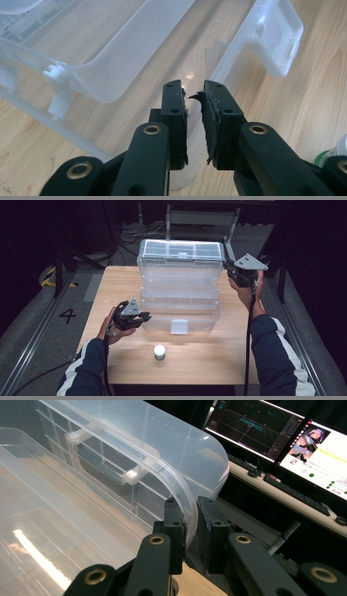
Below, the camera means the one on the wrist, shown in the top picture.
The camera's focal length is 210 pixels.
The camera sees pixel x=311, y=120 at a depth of 19.7 cm.
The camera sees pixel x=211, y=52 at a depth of 26.8 cm.
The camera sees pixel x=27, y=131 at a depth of 24.8 cm.
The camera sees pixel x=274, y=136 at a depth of 7.0 cm.
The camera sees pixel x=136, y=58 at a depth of 28.2 cm.
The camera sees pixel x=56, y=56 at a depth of 32.1 cm.
